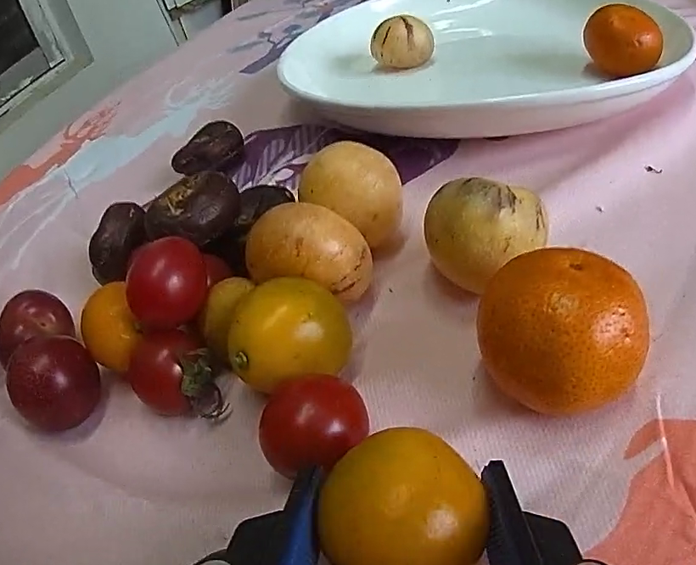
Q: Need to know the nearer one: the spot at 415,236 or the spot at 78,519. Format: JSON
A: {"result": "spot at 78,519"}
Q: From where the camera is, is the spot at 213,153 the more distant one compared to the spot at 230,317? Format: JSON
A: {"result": true}
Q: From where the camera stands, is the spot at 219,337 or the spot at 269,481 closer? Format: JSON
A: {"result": "spot at 269,481"}
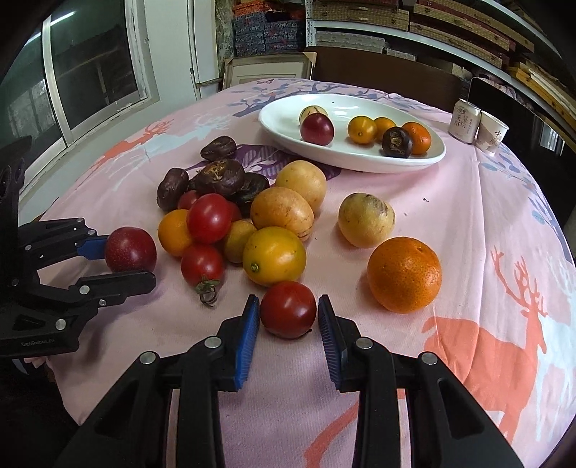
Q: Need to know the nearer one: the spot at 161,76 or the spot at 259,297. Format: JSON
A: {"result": "spot at 259,297"}
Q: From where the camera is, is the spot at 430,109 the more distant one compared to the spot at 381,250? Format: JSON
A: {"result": true}
